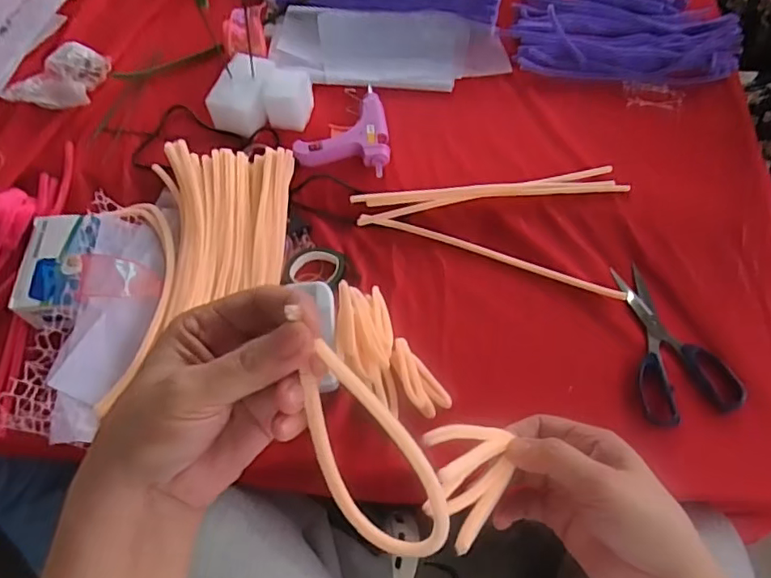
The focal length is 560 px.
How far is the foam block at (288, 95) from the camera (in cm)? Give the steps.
Edges: (287, 67), (287, 130)
Physical size ≈ 7.4 cm
Size in the image = 130 − 67 = 63 px
Depth = focal length × physical size / size in the image = 560 × 7.4 / 63 = 65.8 cm
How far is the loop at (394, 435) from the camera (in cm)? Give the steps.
Edges: (315, 343), (445, 540)
Physical size ≈ 11.2 cm
Size in the image = √((445 − 315)² + (540 − 343)²) = 236 px
Depth = focal length × physical size / size in the image = 560 × 11.2 / 236 = 26.6 cm
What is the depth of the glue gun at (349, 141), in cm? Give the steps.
Edges: (292, 149), (391, 149)
Physical size ≈ 11.5 cm
Size in the image = 391 − 292 = 99 px
Depth = focal length × physical size / size in the image = 560 × 11.5 / 99 = 65.1 cm
